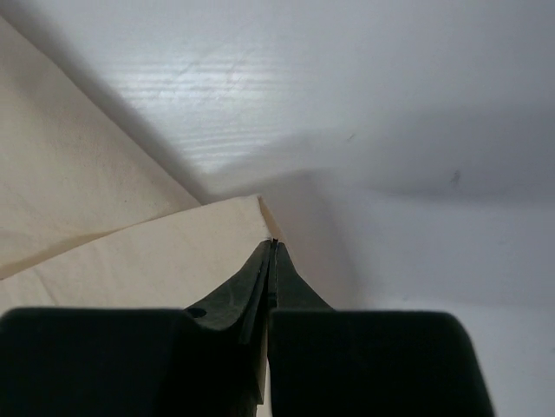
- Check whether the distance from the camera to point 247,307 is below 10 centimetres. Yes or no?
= Yes.
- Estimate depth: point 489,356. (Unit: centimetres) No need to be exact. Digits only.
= 20
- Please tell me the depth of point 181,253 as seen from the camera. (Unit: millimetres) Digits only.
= 197
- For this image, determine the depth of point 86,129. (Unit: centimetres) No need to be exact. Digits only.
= 18
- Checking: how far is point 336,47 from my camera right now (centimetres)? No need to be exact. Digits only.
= 15
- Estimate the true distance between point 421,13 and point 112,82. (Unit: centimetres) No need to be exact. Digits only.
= 15
